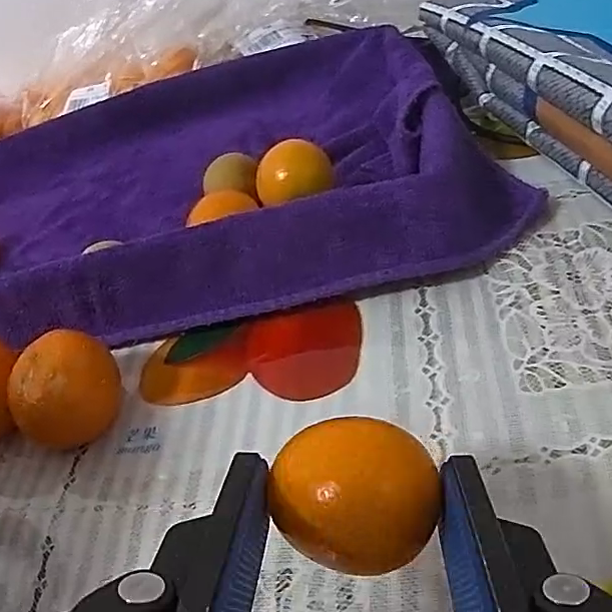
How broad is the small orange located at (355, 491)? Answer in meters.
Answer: 0.03 m
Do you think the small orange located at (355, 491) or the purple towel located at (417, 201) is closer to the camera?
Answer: The small orange
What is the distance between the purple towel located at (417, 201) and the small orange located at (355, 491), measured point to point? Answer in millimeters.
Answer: 122 mm
